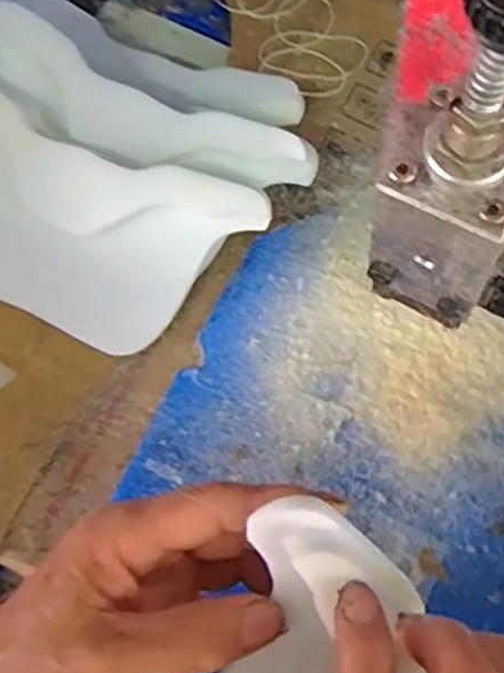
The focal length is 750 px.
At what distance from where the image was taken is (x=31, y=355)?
51.2cm

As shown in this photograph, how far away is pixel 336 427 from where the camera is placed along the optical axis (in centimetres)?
47.6

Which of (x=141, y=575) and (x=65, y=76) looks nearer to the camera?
(x=141, y=575)

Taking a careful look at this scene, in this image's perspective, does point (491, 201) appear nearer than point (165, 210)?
Yes

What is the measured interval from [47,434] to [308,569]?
10.74 inches

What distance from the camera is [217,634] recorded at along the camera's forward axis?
0.275 metres

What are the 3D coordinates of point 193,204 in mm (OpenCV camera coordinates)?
(-36, -82, 466)

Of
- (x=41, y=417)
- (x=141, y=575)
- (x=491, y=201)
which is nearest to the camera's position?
(x=491, y=201)

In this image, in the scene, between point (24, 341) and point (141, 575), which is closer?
point (141, 575)

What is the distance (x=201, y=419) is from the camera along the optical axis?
19.08 inches

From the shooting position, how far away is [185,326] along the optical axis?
503 mm

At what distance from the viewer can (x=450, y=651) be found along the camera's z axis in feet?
0.801

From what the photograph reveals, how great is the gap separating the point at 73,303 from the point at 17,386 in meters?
0.065

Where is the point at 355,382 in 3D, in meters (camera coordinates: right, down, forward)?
(0.067, 0.029, 0.480)

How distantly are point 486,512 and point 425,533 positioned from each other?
4.0 cm

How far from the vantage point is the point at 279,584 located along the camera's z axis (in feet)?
0.939

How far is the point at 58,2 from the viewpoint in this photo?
0.586 meters

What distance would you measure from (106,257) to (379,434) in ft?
0.671

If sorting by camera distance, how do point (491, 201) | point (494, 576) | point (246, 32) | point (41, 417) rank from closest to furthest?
point (491, 201) < point (494, 576) < point (41, 417) < point (246, 32)

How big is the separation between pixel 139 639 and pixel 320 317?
10.48 inches

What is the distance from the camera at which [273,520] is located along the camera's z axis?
0.272 meters

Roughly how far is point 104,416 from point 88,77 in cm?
22.1

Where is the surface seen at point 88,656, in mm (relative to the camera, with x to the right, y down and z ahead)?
(-53, 104, 263)
